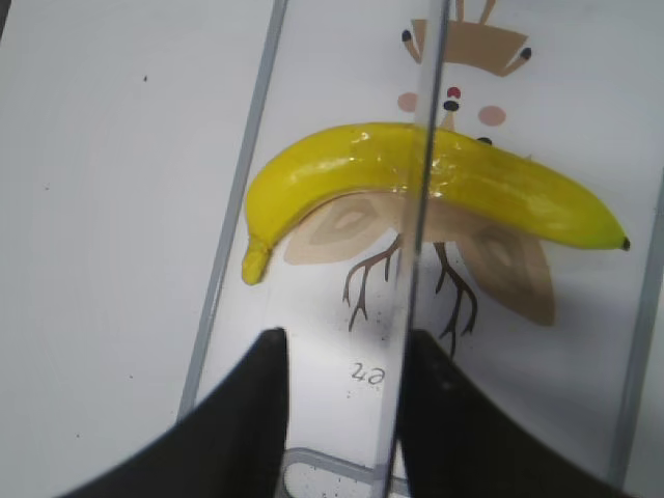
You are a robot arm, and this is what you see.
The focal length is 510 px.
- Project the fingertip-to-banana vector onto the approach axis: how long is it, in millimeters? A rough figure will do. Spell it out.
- one hundred forty millimetres
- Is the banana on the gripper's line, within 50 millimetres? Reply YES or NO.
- YES
